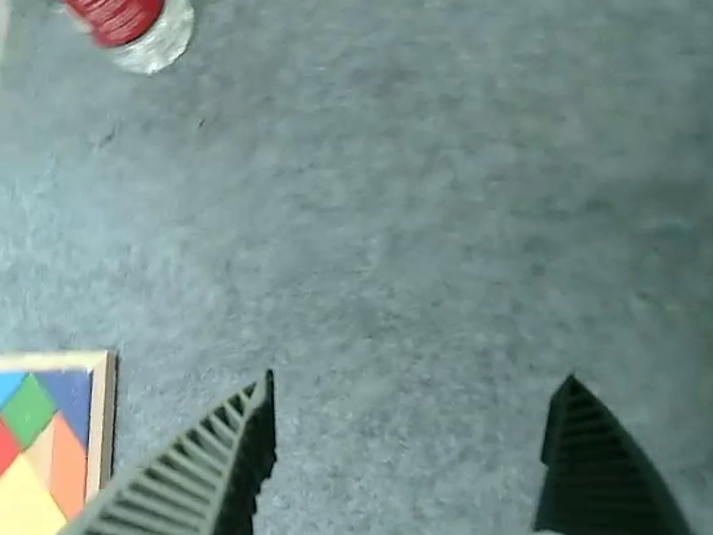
What's the distance to the surface at x=167, y=470 from the camera position? Answer: around 9.1 centimeters
What's the distance to the red label at x=114, y=4 from the camera position? Answer: around 34.9 centimeters
What's the distance to the surface at x=692, y=428 from the camera position? Answer: around 27.2 centimeters
